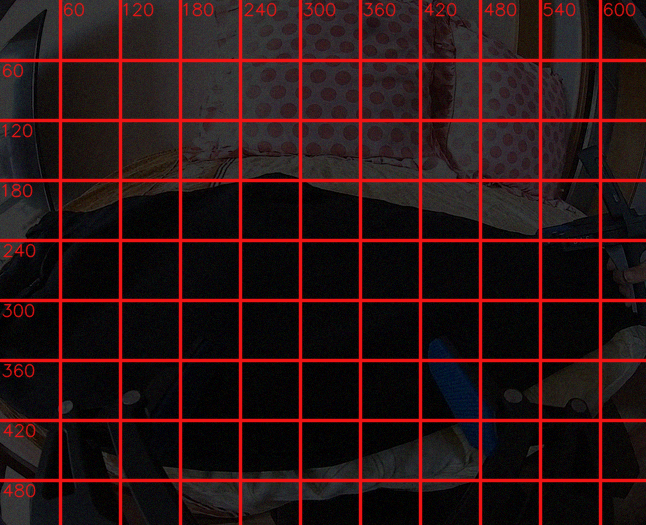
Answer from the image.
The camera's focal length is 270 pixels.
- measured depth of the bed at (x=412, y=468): 90 mm
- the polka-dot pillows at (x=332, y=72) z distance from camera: 400 mm
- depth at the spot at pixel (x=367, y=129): 446 mm
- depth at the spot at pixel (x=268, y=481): 83 mm
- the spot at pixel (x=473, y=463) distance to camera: 92 mm
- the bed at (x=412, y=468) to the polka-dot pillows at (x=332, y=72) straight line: 534 mm
